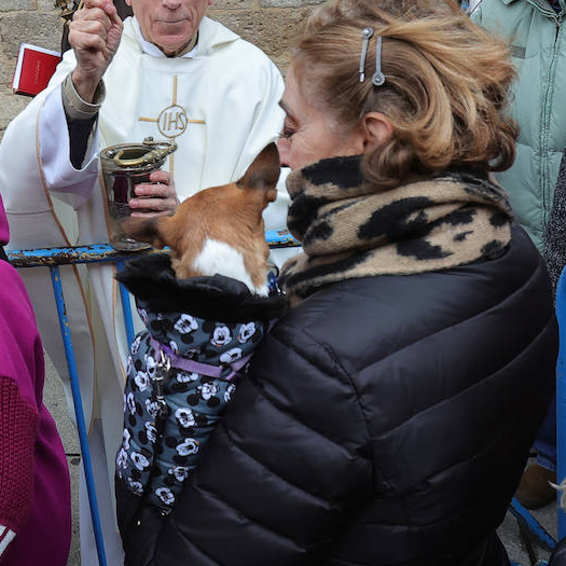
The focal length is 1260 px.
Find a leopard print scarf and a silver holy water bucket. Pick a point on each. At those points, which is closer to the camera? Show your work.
Leopard print scarf: pixel (388, 224), depth: about 148.9 cm
Silver holy water bucket: pixel (125, 181), depth: about 224.6 cm
Depths: 148.9 < 224.6
Closer: leopard print scarf
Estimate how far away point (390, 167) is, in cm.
152.6
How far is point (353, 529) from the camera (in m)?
1.485
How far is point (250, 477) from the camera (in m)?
1.423
